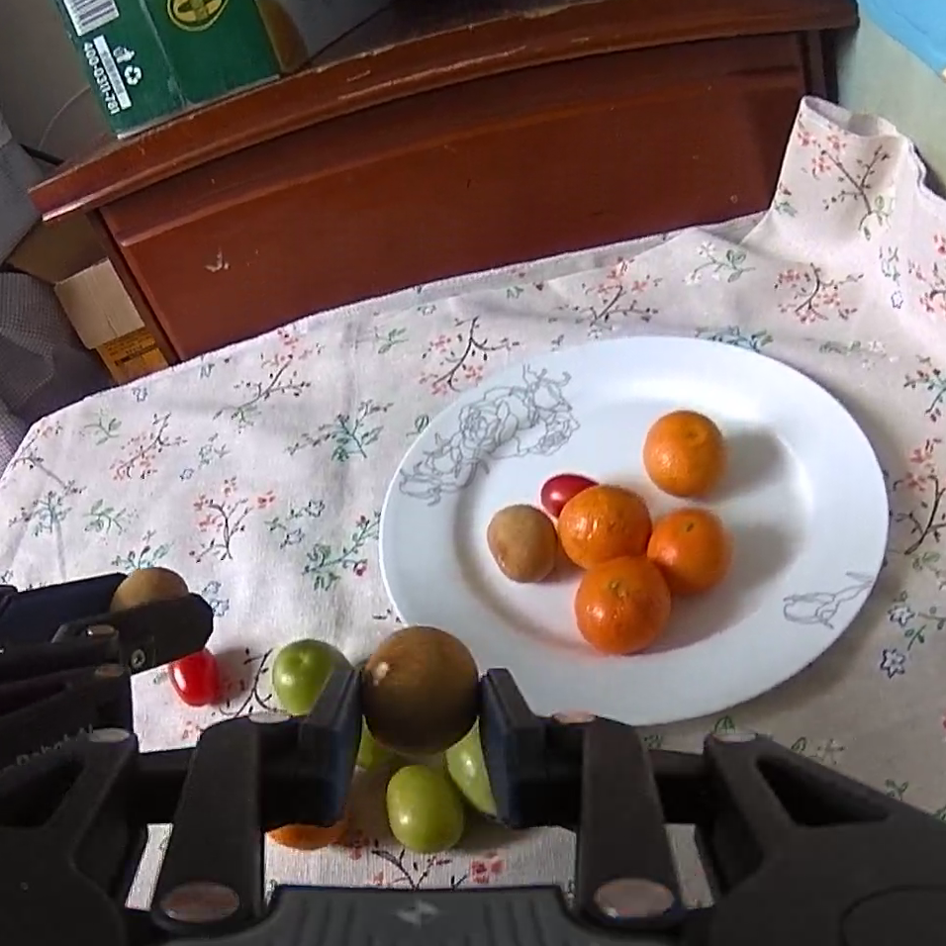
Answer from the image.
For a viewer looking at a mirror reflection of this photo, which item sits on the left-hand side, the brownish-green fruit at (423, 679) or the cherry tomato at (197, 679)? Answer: The brownish-green fruit.
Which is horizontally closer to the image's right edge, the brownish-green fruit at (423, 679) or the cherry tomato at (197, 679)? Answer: The brownish-green fruit.
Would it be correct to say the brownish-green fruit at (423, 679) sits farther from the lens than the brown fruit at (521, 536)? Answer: No.
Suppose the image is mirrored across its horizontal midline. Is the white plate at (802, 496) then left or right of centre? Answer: Right.
